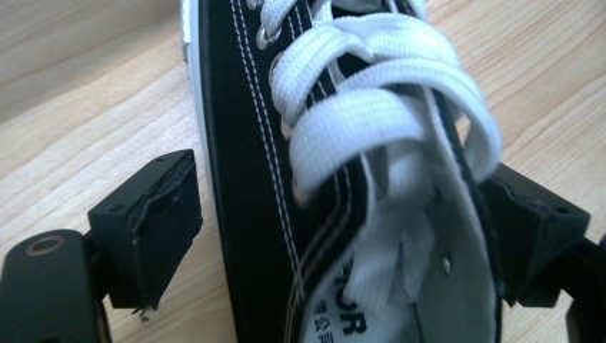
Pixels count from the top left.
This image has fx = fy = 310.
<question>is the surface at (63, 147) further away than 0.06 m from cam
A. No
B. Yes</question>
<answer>B</answer>
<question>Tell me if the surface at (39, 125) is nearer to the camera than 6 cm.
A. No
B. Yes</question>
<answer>A</answer>
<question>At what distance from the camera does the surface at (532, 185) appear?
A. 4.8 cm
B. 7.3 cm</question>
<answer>B</answer>
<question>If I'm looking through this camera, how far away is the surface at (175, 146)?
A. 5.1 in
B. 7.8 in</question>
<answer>A</answer>
